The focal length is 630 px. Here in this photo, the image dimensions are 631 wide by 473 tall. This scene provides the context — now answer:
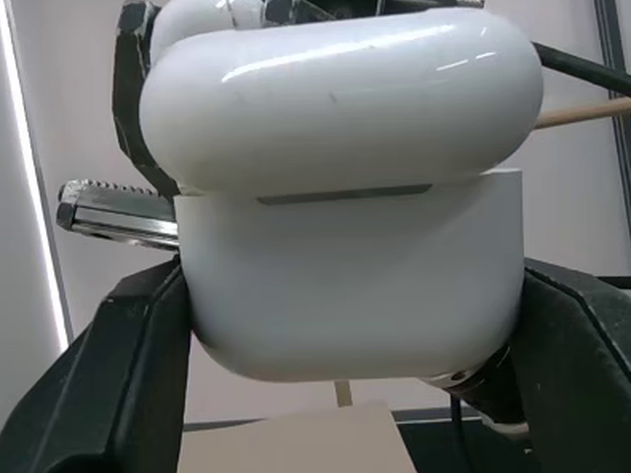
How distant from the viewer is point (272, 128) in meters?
0.072

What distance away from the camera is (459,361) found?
0.292 feet

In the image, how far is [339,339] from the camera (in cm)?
8.8

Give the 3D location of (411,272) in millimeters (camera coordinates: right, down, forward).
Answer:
(13, 5, 86)

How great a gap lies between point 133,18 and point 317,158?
7.9cm

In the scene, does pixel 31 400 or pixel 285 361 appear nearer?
pixel 31 400

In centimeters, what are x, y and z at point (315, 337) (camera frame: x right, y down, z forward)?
(0.0, 1.4, 8.8)

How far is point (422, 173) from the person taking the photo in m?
0.078

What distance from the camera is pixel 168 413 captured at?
0.262ft

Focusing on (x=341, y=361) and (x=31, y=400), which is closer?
(x=31, y=400)

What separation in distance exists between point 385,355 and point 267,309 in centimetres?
1.8

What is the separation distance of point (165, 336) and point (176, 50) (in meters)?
0.036

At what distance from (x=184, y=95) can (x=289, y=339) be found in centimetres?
3.6

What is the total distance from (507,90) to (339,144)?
0.020 m

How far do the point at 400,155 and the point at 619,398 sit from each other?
0.035 m

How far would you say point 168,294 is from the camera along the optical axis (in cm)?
8.4

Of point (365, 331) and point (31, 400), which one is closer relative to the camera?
point (31, 400)

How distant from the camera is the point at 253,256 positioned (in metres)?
0.086

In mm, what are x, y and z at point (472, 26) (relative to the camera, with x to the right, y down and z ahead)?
(18, -24, 72)

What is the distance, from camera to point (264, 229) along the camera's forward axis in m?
0.085

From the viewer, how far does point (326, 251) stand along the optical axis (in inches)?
3.38
